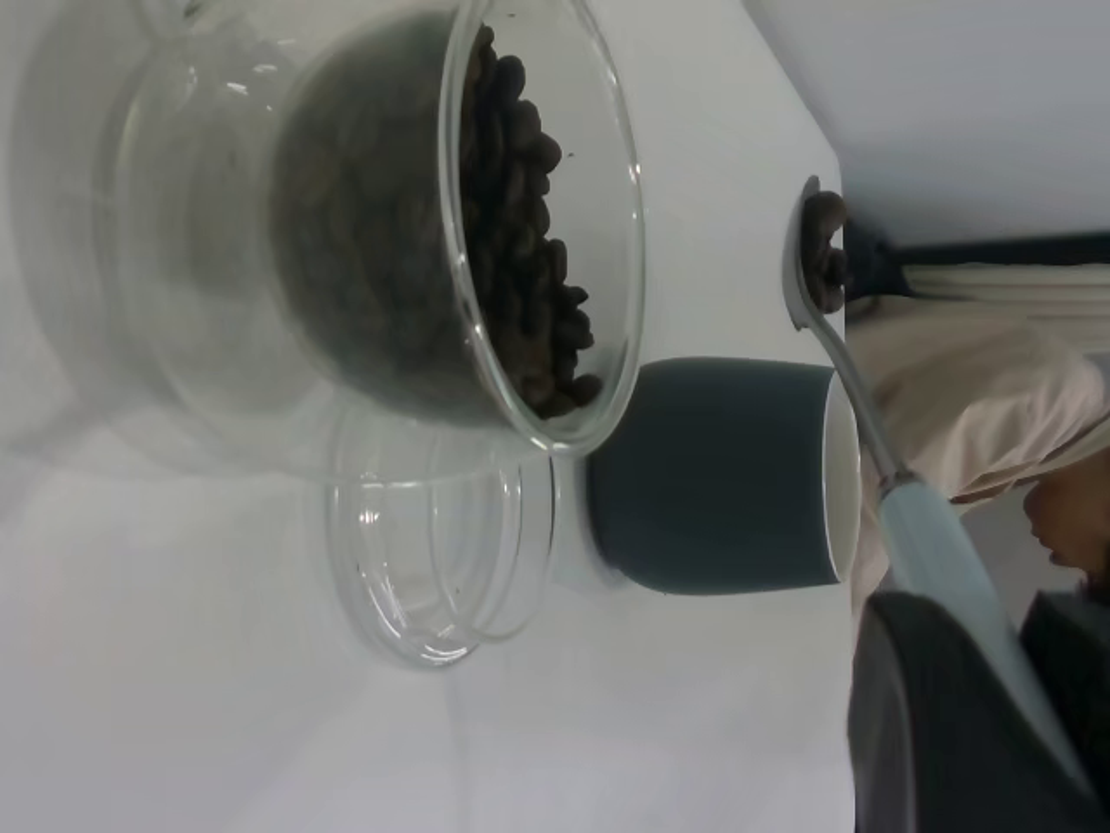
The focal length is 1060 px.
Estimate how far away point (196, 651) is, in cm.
21.9
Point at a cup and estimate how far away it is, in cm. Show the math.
Location: (722, 490)
Opposite edges: (723, 360), (723, 592)
Span in the image = 592 - 360 = 232 px
Real span ≈ 8.8 cm
Distance = focal length · real span / span in the image = 1060 · 8.8 / 232 = 40.2 cm
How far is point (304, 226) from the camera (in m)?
0.194
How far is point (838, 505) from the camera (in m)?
0.418
